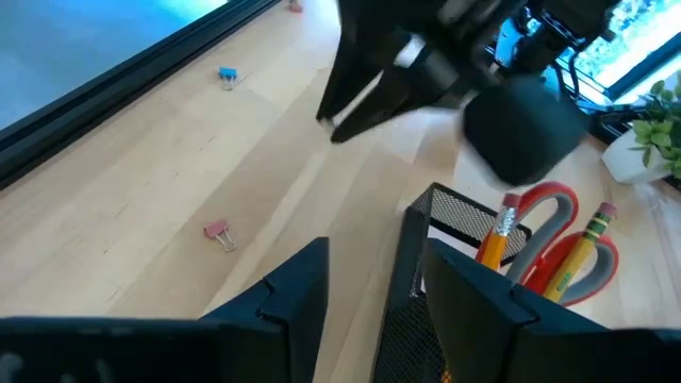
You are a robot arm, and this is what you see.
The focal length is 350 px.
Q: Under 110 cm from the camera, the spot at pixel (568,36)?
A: Yes
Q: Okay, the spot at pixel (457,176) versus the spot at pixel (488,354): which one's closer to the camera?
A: The spot at pixel (488,354)
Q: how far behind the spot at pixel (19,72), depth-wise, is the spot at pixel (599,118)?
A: 31.1 cm
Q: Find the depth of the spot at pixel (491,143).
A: 13.9 cm
